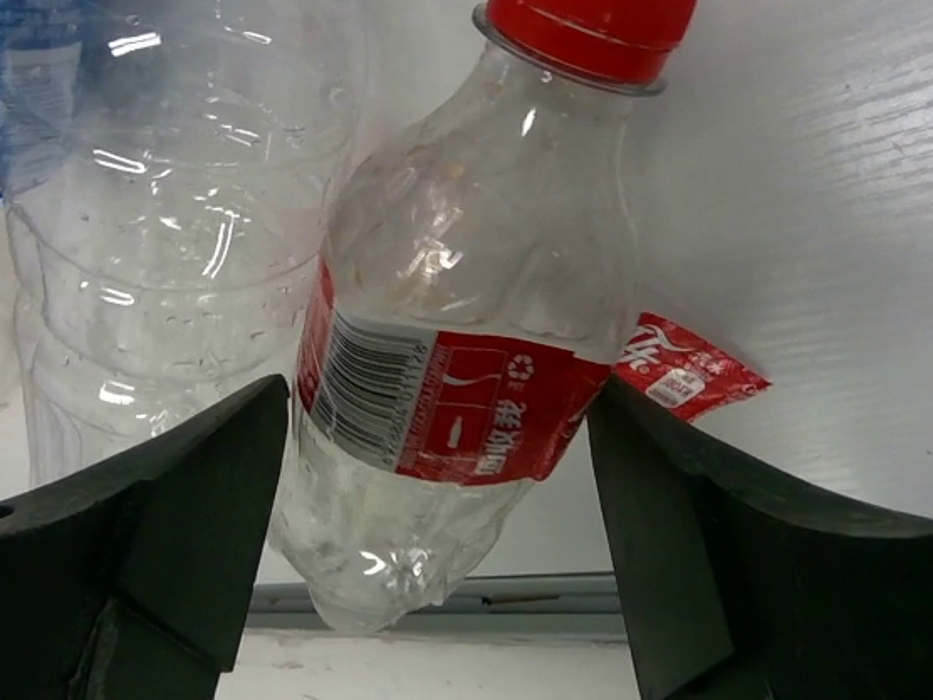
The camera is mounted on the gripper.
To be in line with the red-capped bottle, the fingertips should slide 0.8cm to the right.
